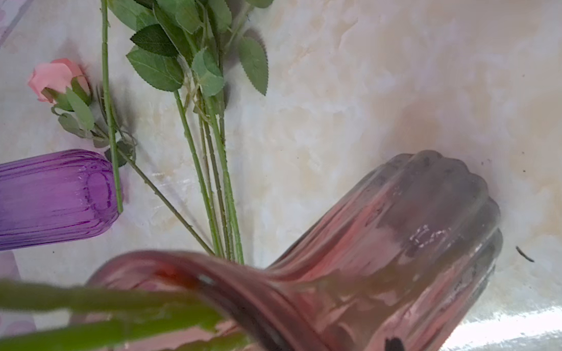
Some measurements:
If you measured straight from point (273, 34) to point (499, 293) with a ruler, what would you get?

274 mm

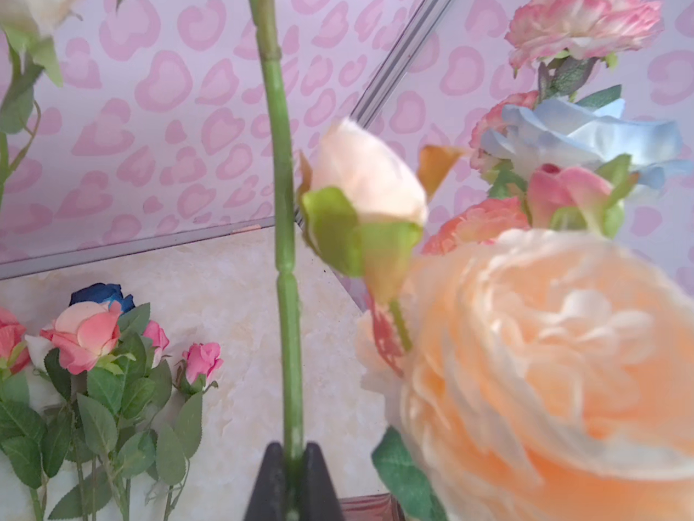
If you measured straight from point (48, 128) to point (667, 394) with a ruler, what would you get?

483 mm

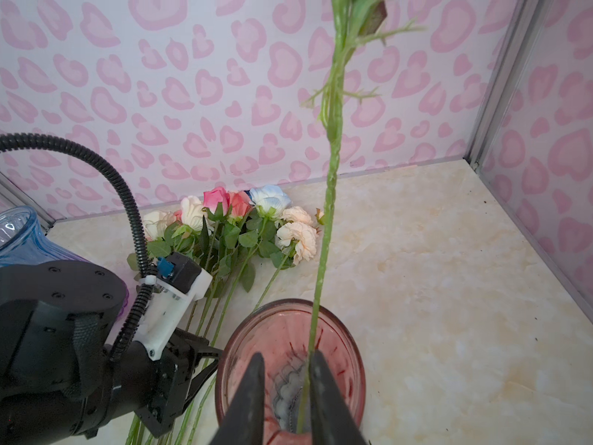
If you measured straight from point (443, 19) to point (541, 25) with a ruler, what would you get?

147 mm

